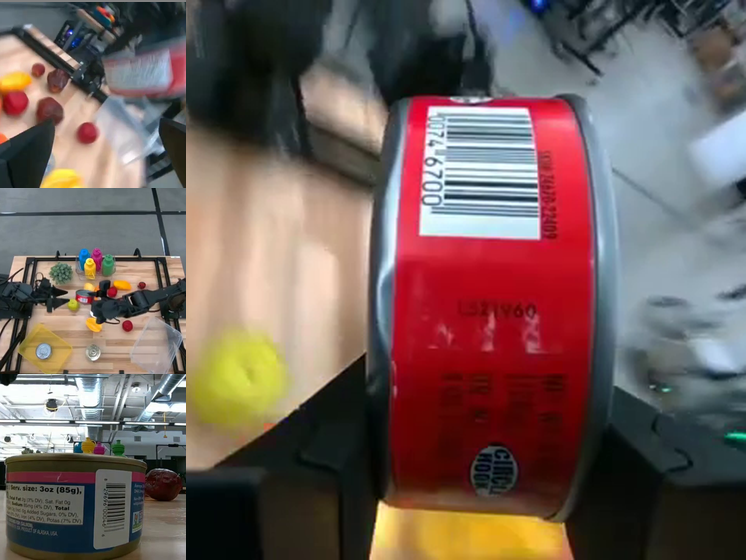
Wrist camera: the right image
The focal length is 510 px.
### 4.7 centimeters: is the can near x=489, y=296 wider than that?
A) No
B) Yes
A) No

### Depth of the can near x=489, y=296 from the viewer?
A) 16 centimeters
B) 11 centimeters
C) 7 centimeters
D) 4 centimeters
C) 7 centimeters

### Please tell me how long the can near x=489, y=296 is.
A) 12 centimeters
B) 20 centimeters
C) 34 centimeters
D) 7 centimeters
D) 7 centimeters

